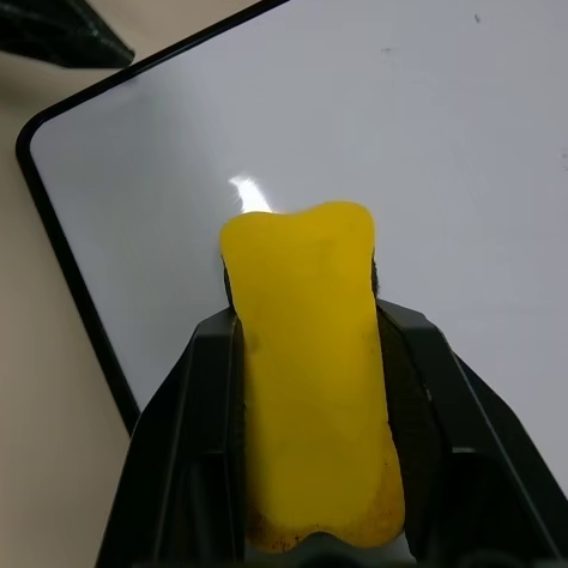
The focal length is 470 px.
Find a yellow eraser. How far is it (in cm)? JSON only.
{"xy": [320, 453], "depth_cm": 8.0}
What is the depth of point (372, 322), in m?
0.090
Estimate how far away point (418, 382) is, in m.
0.070
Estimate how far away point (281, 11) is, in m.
0.141
